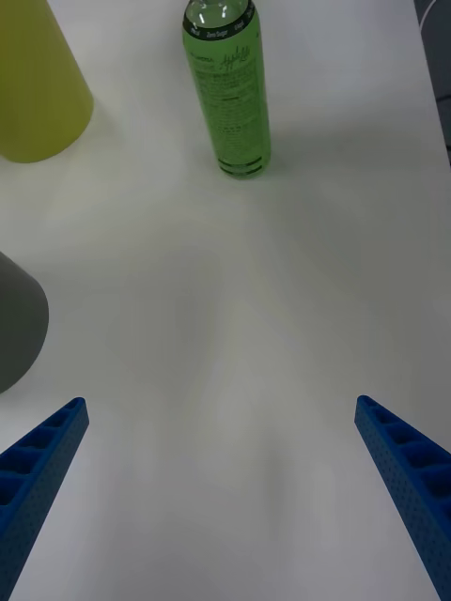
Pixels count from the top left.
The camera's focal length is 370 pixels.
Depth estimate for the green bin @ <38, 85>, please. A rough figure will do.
About 0.42 m.
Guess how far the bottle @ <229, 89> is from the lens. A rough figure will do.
About 0.31 m.
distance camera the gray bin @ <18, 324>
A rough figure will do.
About 0.36 m.
